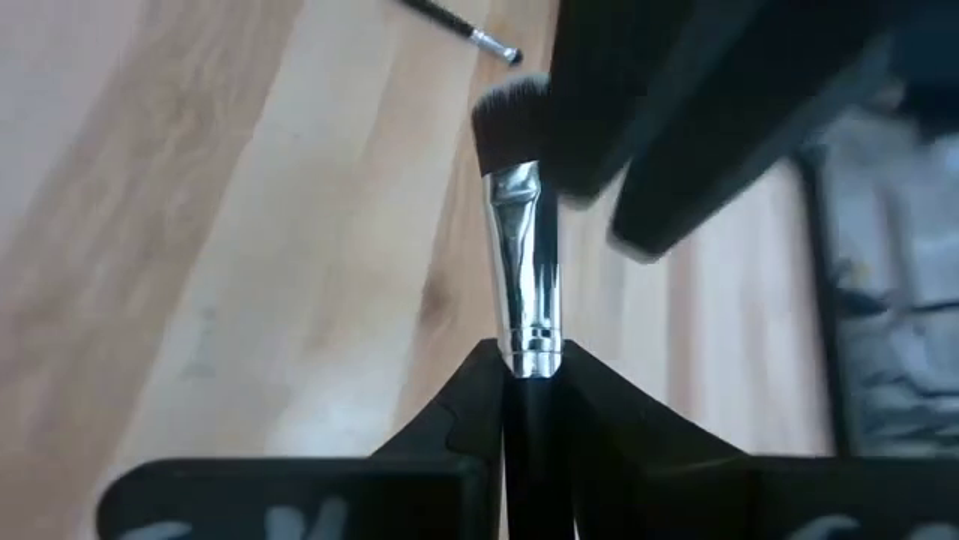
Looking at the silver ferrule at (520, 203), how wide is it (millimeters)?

Just about 11 mm.

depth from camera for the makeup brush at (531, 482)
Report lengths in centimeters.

Its depth is about 8.2 cm.

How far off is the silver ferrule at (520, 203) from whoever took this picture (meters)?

About 0.085 m.

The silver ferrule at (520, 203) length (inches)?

It measures roughly 1.5 in.

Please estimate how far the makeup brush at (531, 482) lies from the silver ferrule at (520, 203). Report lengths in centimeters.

Best guess: 4.7 cm.

